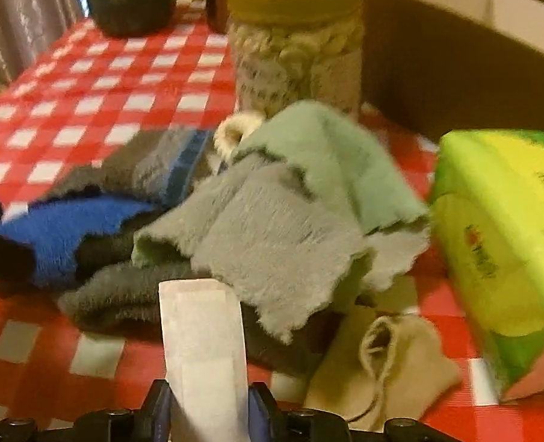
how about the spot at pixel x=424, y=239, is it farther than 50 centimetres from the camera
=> Nope
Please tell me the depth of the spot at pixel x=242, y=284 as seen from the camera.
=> 18.6 centimetres
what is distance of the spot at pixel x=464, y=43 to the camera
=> 29.4 centimetres
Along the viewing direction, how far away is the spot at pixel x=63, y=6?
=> 145.6 centimetres
